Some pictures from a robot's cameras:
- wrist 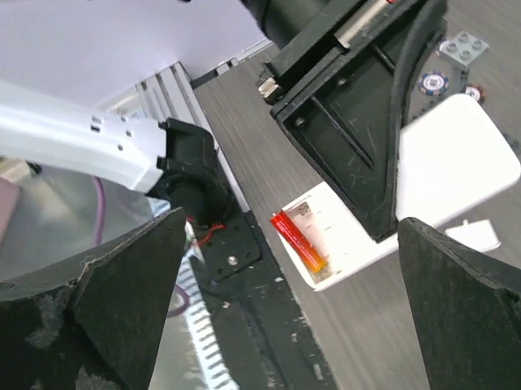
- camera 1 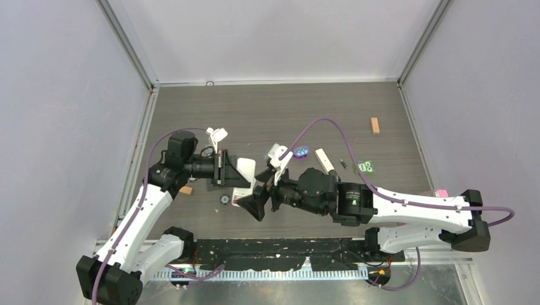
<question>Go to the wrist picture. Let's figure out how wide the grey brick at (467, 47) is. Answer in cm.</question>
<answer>About 3.6 cm.</answer>
